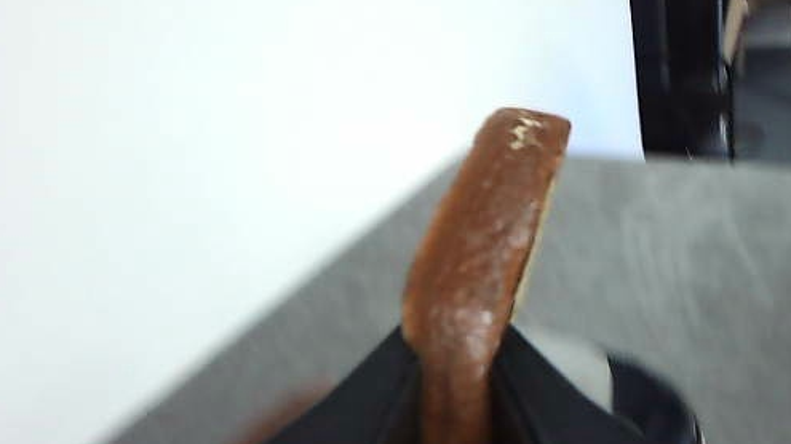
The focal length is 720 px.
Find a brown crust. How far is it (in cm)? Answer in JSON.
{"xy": [467, 269], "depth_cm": 10.6}
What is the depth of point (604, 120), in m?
1.492
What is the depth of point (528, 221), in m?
0.112
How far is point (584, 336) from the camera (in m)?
0.622
